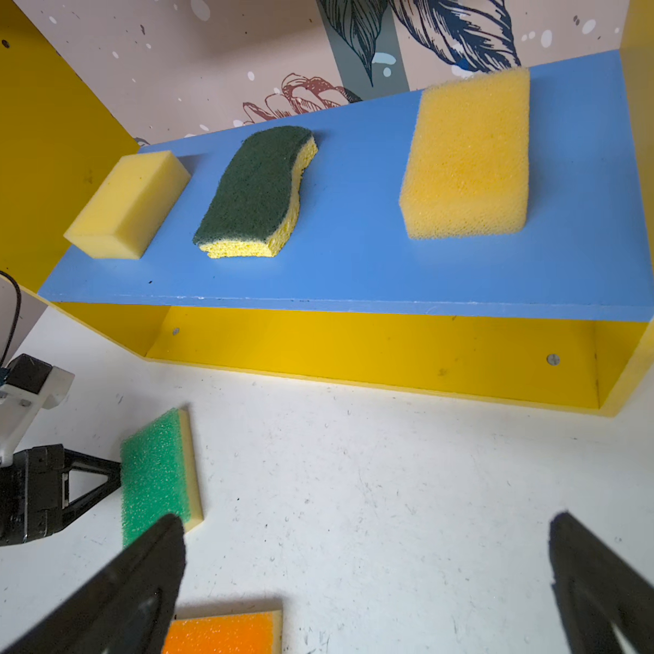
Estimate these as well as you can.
In normalised coordinates running from -1 at the left edge to +1 at the right edge, is the yellow sponge at (464, 192)'s horizontal coordinate negative or positive? positive
Does moving the yellow sponge at (464, 192) a short way to the left in the image take it farther from the green-topped sponge at (254, 210)? no
A horizontal line sweeps down the photo from the top edge. Which of the green-topped sponge at (254, 210) or the orange-topped sponge at (250, 632) does it touch first? the green-topped sponge
